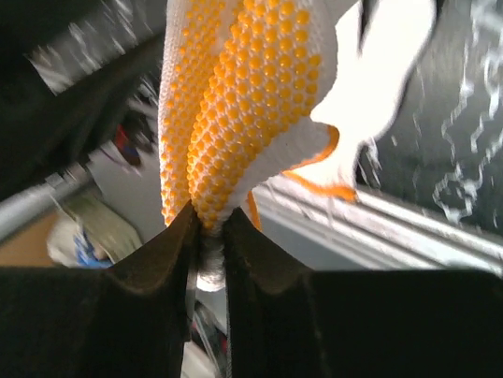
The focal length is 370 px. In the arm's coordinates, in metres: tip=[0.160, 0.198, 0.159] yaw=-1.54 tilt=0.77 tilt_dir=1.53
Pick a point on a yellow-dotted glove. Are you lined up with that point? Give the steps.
Yellow-dotted glove: at (251, 59)
Going straight down, the gripper lands at: (385, 61)
Gap right in the image ~ 0.011 m, after correcting for the viewing angle (in raw pixels, the point is left of the landing spot)
Gap up in the image ~ 0.071 m
Image right, in the arm's axes = (cos(yaw), sin(yaw)) = (cos(-1.54), sin(-1.54)) = (0.031, -1.000)
Image up, in the arm's axes = (-sin(yaw), cos(yaw)) = (1.000, 0.031)
Move = gap right * image right + gap up * image up = 0.011 * (0.031, -1.000) + 0.071 * (1.000, 0.031) = (0.071, -0.009) m
Target = tip + move = (0.160, 0.198) + (0.071, -0.009) = (0.231, 0.189) m
Distance to move = sqrt(0.071**2 + (-0.009)**2) = 0.072 m
Lined up (within 0.02 m)? 0.072 >= 0.02, so no
